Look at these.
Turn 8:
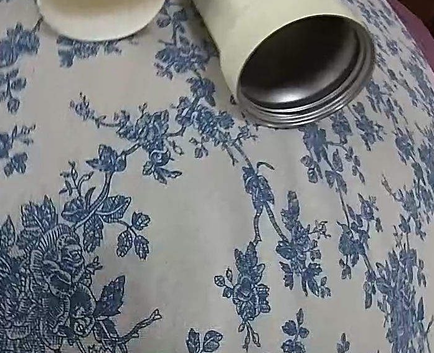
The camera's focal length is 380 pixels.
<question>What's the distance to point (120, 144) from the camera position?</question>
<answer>The range from the camera to point (120, 144) is 18.3 cm.</answer>
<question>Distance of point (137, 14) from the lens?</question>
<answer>The image puts point (137, 14) at a depth of 21.5 cm.</answer>
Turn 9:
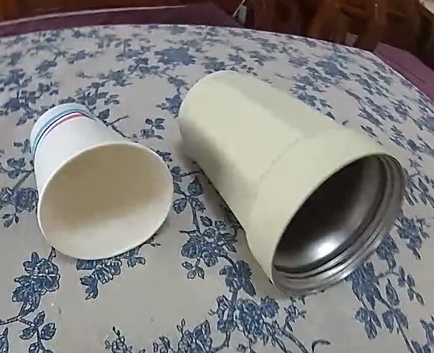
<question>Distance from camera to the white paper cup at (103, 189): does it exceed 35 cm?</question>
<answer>no</answer>
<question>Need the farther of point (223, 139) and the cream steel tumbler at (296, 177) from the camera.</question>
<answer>Ranking point (223, 139) and the cream steel tumbler at (296, 177) by depth, the farther comes out as point (223, 139).</answer>
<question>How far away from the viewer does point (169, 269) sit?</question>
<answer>The z-distance from the camera to point (169, 269) is 20.2 cm.</answer>
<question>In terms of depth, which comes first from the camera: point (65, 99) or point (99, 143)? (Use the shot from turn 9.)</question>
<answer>Measured from the camera, the closer of point (65, 99) and point (99, 143) is point (99, 143).</answer>
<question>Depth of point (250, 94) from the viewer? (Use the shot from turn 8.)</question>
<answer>The estimated depth of point (250, 94) from the camera is 23.2 cm.</answer>
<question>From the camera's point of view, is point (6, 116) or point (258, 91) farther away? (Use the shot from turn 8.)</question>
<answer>Given point (258, 91) and point (6, 116), the farther one from the lens is point (258, 91).</answer>
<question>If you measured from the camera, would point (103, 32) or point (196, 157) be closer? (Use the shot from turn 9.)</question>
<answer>Comparing point (103, 32) and point (196, 157), the smaller distance from the camera belongs to point (196, 157).</answer>
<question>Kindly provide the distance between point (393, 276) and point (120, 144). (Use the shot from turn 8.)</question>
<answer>Point (393, 276) and point (120, 144) sit about 19.8 cm from each other.</answer>
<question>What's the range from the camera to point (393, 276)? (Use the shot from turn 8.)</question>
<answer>The estimated depth of point (393, 276) from the camera is 24.3 cm.</answer>
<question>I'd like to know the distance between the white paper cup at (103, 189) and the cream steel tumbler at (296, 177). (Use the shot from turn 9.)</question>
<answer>The estimated distance from the cream steel tumbler at (296, 177) to the white paper cup at (103, 189) is 9.4 cm.</answer>
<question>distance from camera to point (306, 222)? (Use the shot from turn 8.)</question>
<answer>Relative to the camera, point (306, 222) sits at a depth of 22.0 cm.</answer>
